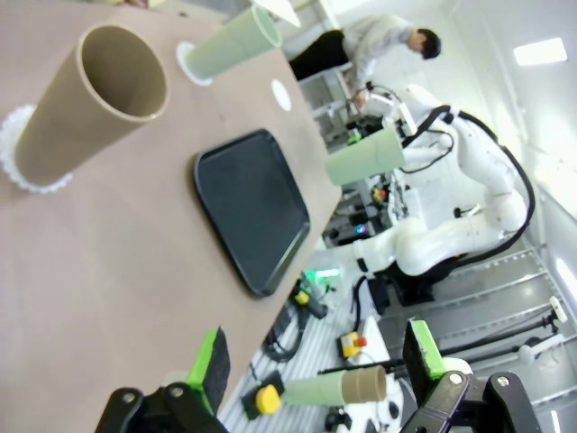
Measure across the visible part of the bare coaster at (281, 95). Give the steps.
Actual span: about 10.1 cm
Edges: (273, 79), (289, 110)
Span in the image = sqrt((289 - 273)^2 + (110 - 79)^2) = 35 px
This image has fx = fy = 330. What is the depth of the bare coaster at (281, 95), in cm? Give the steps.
Depth = focal length * actual span / span in the image = 330 * 10.1 / 35 = 95.2 cm
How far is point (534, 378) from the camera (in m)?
1.92
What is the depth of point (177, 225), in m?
0.42
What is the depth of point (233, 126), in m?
0.62
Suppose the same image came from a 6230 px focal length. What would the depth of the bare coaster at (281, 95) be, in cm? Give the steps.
Depth = focal length * actual span / span in the image = 6230 * 10.1 / 35 = 1797.8 cm
